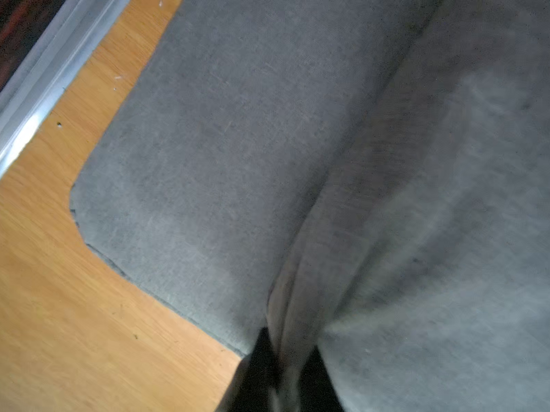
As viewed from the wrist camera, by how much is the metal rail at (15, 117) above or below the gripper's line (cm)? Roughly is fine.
up: 7 centimeters
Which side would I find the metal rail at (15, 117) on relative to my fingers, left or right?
left
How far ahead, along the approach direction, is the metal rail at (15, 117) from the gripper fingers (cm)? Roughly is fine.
roughly 11 centimeters
